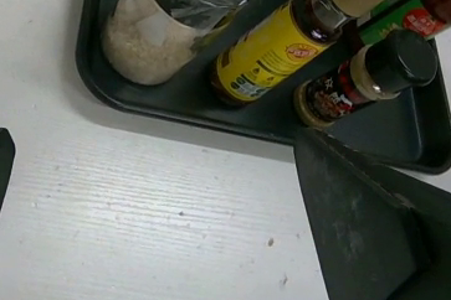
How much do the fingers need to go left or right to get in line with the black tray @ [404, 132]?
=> Should be 9 in right.
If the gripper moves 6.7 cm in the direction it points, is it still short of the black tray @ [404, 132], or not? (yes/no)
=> yes
